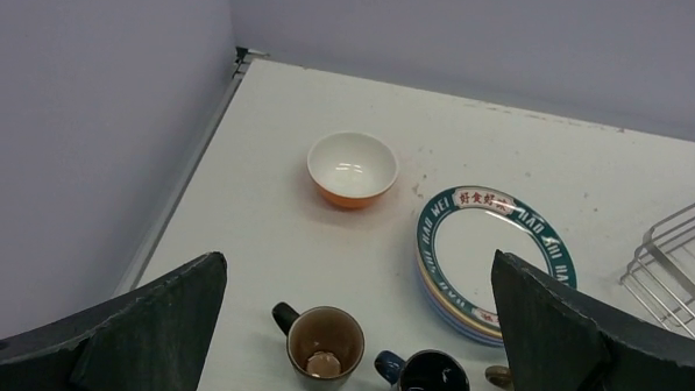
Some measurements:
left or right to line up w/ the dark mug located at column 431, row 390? right
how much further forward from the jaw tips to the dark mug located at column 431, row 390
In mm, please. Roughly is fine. 72
